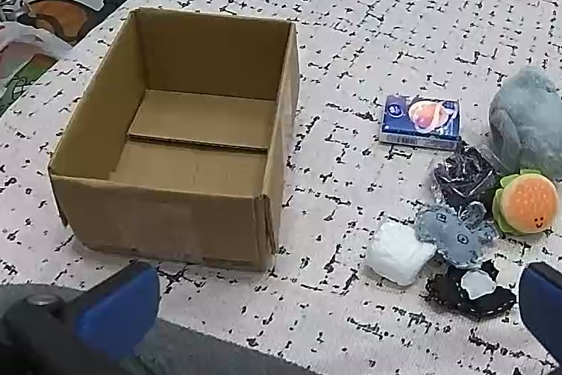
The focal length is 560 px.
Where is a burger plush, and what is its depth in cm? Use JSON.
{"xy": [527, 202], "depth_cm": 43.4}
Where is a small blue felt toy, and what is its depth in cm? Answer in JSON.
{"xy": [456, 231], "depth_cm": 41.8}
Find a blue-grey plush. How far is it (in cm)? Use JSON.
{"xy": [534, 122], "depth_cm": 44.9}
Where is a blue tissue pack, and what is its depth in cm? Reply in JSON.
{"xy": [420, 120], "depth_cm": 51.3}
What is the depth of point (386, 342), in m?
0.374
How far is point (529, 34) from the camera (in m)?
0.672
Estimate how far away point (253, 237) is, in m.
0.371
